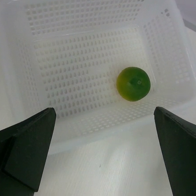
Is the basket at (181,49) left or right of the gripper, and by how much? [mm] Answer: For the basket at (181,49): 161 mm to the right.
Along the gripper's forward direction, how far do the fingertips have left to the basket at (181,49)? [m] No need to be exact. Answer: Approximately 0.22 m.
